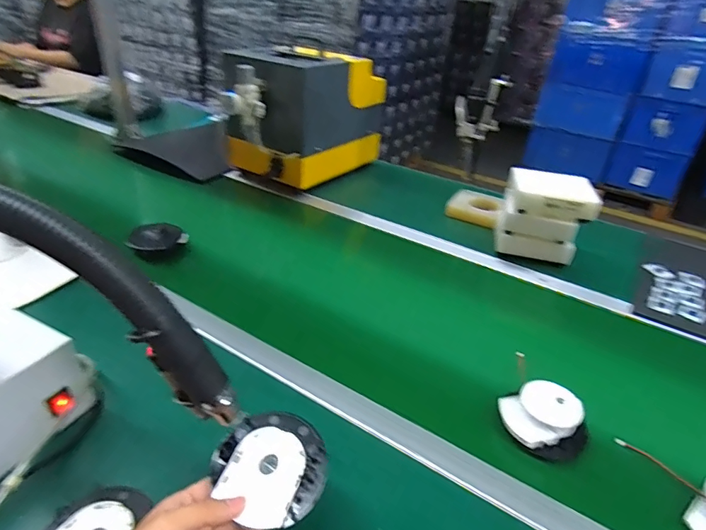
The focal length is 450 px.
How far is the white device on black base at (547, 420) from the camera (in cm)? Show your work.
Opposite edges: (498, 412), (585, 412)
True size ≈ 10.1 cm
Size in pixels = 585 - 498 = 87 px
Depth = focal length * true size / size in pixels = 450 * 10.1 / 87 = 52.2 cm
